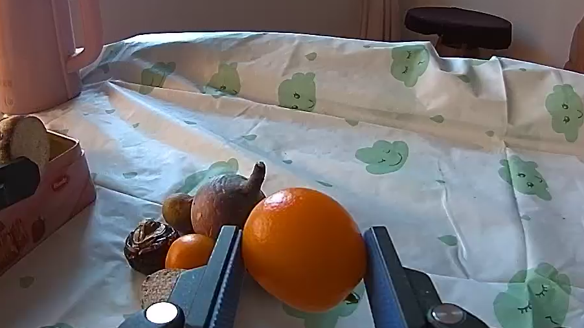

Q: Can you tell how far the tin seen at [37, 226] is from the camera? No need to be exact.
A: Around 23 cm.
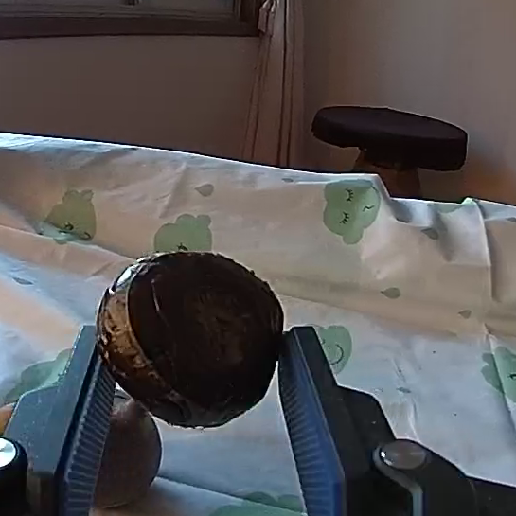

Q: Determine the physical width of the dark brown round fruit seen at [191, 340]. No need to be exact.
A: It's about 4 cm across.
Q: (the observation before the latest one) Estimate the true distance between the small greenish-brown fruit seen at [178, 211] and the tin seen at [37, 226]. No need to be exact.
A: About 11 cm apart.
